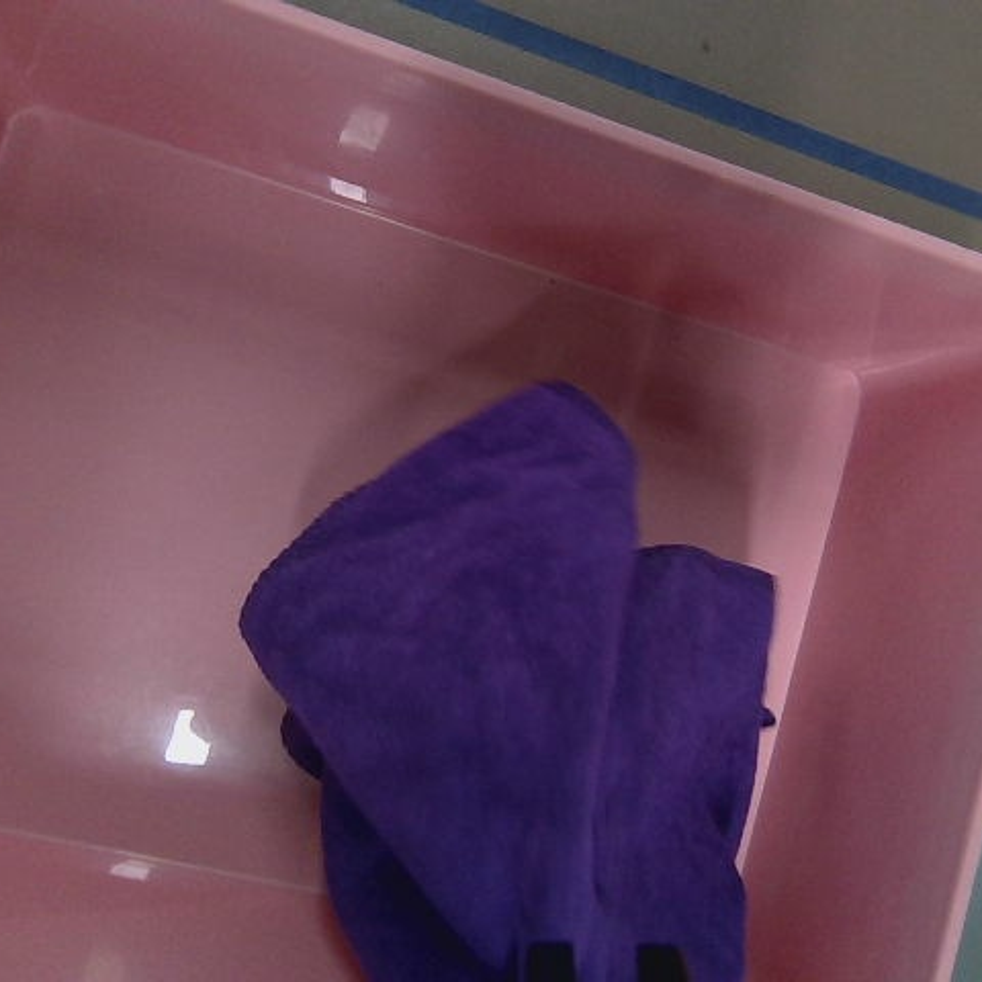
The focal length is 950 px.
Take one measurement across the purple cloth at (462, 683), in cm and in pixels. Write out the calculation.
True size ≈ 16.1 cm
Edges: (275, 683), (762, 683)
Apparent size = 762 - 275 = 487 px
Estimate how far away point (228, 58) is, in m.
0.237
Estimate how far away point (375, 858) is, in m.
0.278
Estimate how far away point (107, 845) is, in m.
0.298
